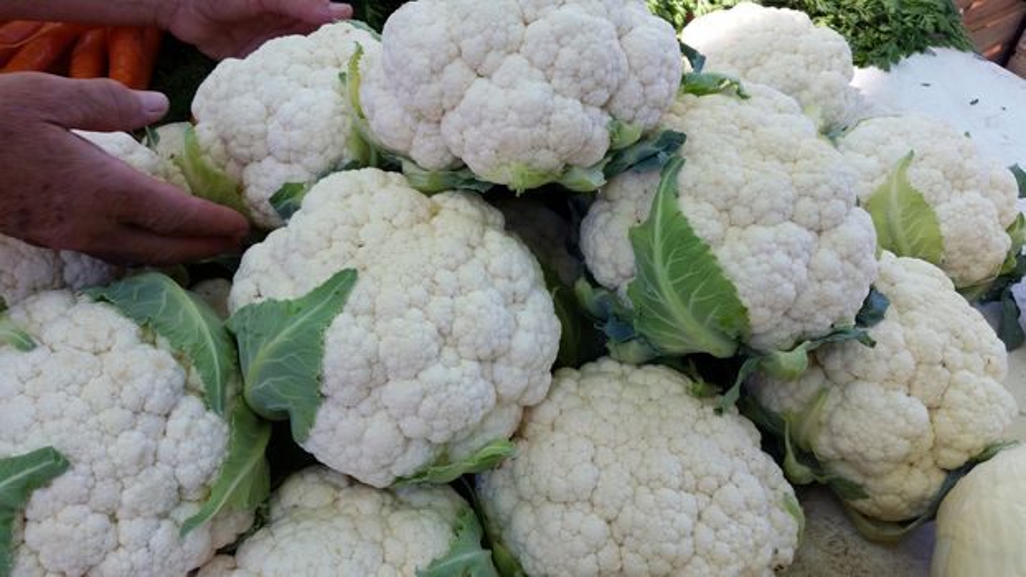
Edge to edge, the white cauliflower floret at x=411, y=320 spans 16.0 cm.
